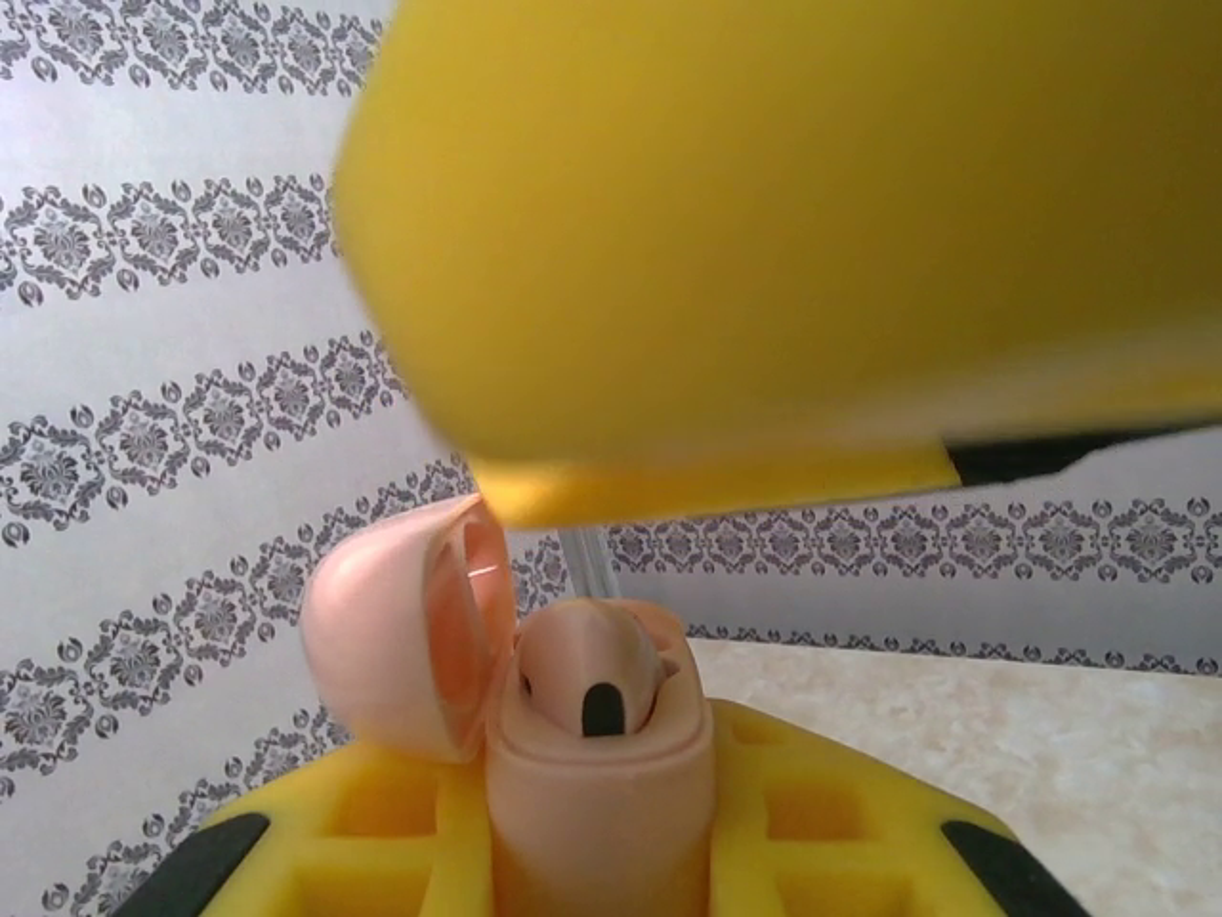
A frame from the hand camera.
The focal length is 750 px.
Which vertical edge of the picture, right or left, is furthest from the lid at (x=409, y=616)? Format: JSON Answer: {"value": "right"}
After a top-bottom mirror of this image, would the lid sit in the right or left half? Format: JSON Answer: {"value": "left"}
